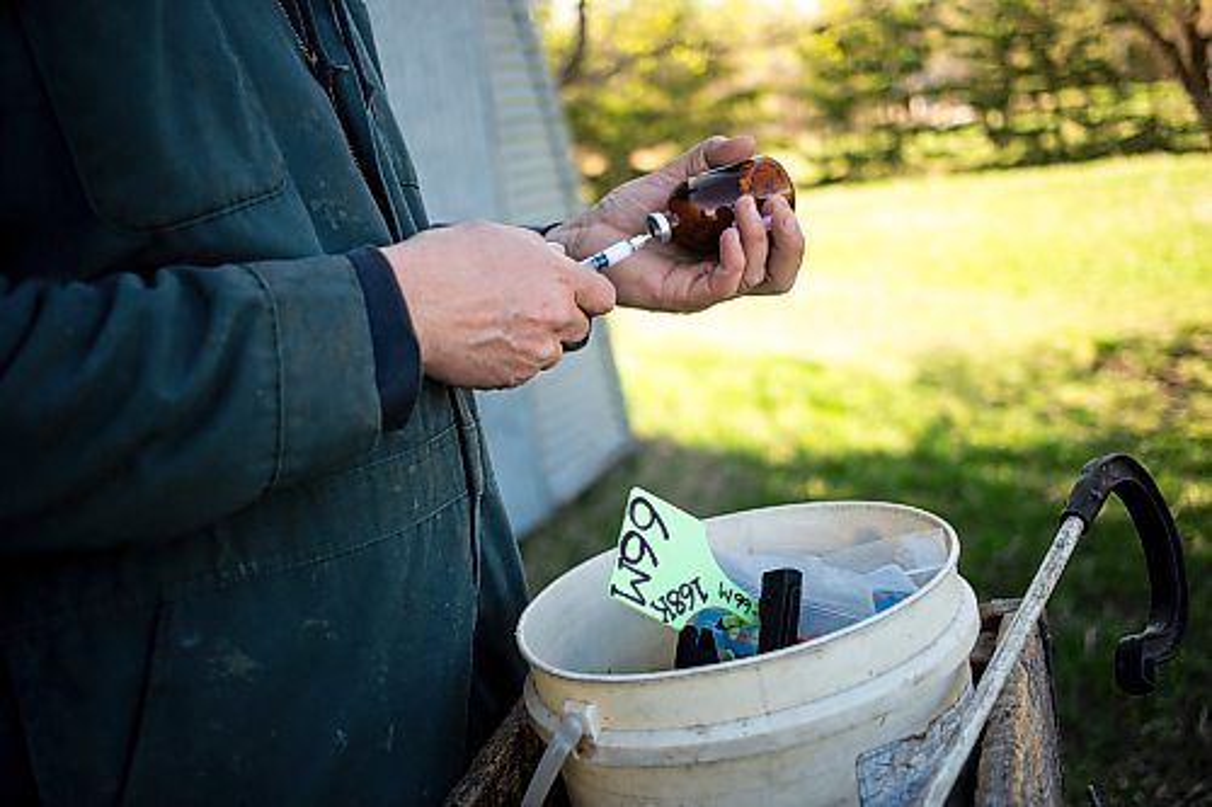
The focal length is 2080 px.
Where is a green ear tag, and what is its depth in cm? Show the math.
Pixel: (670, 565)
Edges: (624, 517), (747, 624)
Apparent span = sqrt((747 - 624)^2 + (624 - 517)^2) = 163 px
Physical span ≈ 11.1 cm
Distance = focal length * physical span / apparent span = 2080 * 11.1 / 163 = 141.6 cm
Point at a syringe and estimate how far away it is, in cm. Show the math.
Pixel: (631, 243)
Edges: (585, 267), (670, 224)
Apparent span = sqrt((670 - 585)^2 + (267 - 224)^2) = 95 px
Physical span ≈ 7.1 cm
Distance = focal length * physical span / apparent span = 2080 * 7.1 / 95 = 155.5 cm
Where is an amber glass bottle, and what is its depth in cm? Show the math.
Pixel: (721, 197)
Edges: (672, 229), (781, 166)
Apparent span = sqrt((781 - 672)^2 + (229 - 166)^2) = 126 px
Physical span ≈ 9.1 cm
Distance = focal length * physical span / apparent span = 2080 * 9.1 / 126 = 150.2 cm
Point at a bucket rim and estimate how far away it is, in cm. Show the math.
Pixel: (767, 655)
Edges: (529, 665), (956, 548)
Apparent span = sqrt((956 - 529)^2 + (665 - 548)^2) = 443 px
Physical span ≈ 28.3 cm
Distance = focal length * physical span / apparent span = 2080 * 28.3 / 443 = 132.9 cm
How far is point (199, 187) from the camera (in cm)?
125.1
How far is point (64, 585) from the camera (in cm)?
125.7
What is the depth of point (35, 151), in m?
1.240
